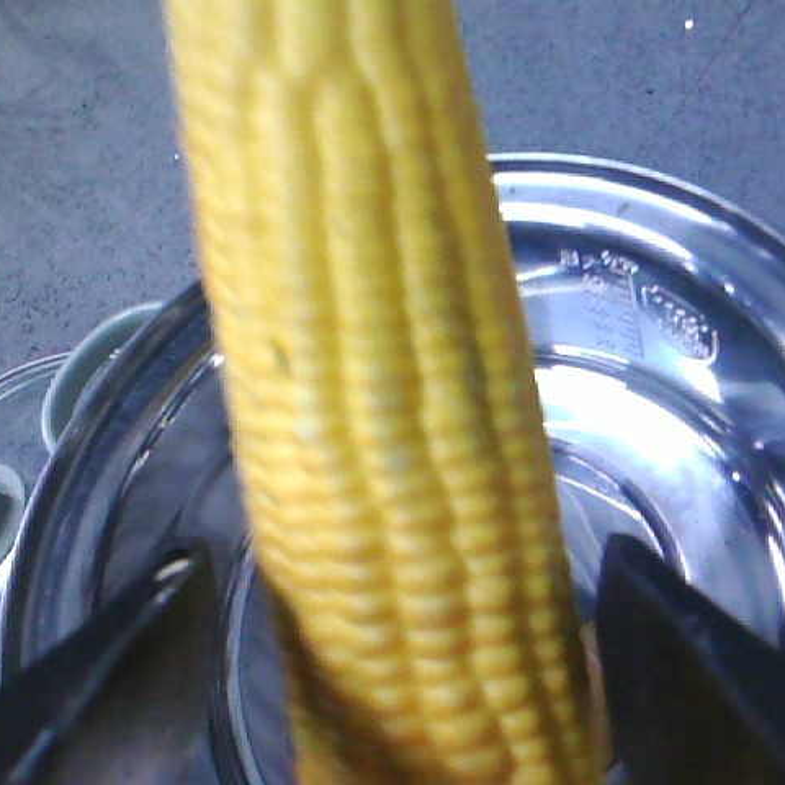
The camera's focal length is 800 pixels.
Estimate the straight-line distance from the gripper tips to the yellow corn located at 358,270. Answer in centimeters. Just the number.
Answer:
5.0
